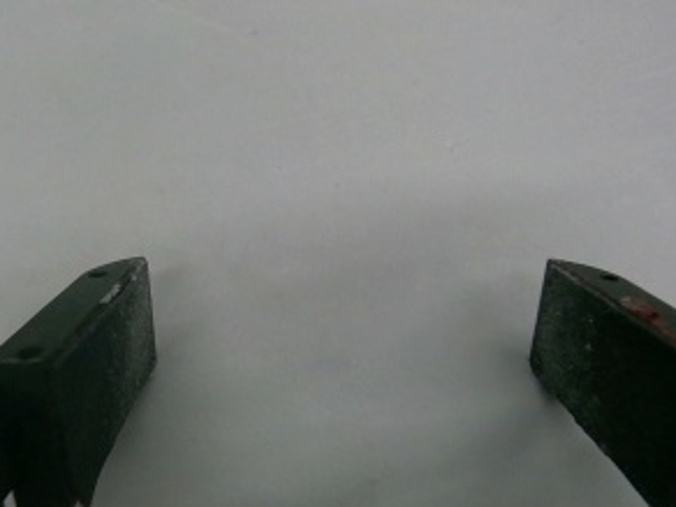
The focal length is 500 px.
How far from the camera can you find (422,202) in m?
0.157

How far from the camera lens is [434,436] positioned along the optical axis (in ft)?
0.425

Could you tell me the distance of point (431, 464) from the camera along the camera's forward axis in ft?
0.416

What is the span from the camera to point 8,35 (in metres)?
0.168

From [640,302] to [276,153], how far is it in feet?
0.358

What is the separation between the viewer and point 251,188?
0.154 meters

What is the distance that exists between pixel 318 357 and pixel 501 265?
0.197ft

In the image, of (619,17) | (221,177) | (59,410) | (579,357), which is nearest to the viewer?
(59,410)

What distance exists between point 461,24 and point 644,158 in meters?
0.076

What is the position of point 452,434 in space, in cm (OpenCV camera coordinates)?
(2.9, 4.6, 13.0)

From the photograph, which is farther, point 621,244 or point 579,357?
point 621,244

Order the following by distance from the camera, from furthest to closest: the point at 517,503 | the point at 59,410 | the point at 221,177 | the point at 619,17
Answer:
1. the point at 619,17
2. the point at 221,177
3. the point at 517,503
4. the point at 59,410

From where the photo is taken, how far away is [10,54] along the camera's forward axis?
0.165m

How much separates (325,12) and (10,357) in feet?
0.531

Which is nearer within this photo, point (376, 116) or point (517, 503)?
point (517, 503)

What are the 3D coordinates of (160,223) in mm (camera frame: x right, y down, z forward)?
(-53, -9, 147)

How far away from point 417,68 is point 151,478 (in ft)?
0.495

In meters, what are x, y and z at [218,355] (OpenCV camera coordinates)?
(-0.032, 0.028, 0.133)

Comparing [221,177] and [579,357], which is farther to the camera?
[221,177]

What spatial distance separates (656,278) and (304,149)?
110mm

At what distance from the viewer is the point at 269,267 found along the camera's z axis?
0.474ft

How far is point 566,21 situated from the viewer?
189 millimetres

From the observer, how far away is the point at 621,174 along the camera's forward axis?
0.545 feet
